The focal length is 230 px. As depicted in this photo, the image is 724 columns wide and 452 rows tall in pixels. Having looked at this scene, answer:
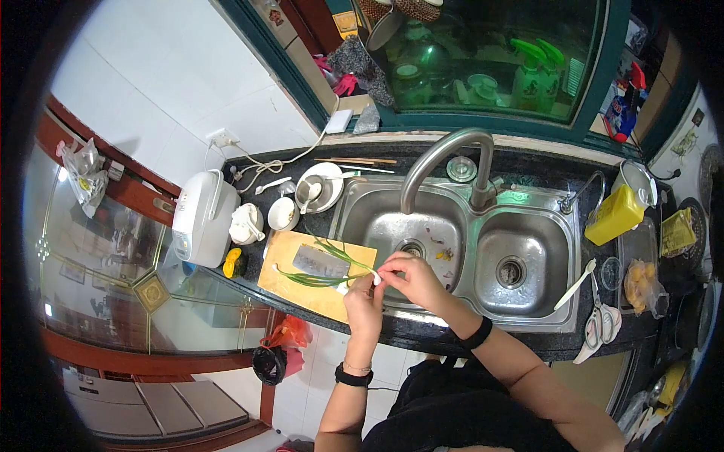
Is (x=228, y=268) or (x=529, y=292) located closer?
(x=529, y=292)

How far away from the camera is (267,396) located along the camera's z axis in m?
1.228

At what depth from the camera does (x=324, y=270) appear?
60.8 centimetres

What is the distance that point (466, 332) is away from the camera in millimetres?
317

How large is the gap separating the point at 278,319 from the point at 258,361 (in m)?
0.337

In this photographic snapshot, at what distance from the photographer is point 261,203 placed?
801 mm

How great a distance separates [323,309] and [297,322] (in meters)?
0.934

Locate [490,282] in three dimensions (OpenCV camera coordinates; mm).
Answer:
(360, 183, 651)

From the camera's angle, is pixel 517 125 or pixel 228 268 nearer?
pixel 517 125

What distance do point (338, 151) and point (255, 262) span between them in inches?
18.46

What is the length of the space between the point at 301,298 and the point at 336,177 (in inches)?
14.65

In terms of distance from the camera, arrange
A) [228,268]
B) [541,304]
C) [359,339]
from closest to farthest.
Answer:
[359,339]
[541,304]
[228,268]

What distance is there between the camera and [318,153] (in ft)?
2.451

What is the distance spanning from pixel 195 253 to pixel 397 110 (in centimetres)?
78.9

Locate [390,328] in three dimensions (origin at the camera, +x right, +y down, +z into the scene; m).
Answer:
(0.035, 0.256, 0.529)

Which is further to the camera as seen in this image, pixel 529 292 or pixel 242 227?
pixel 242 227

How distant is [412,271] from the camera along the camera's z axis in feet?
1.167

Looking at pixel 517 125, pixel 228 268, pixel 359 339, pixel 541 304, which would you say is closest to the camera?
pixel 359 339

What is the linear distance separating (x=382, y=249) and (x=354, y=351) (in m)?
0.464

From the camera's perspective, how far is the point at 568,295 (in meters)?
0.419

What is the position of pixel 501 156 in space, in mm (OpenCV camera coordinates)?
(349, -189, 559)

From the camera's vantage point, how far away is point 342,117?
65.9 cm

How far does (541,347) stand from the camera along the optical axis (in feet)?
1.284
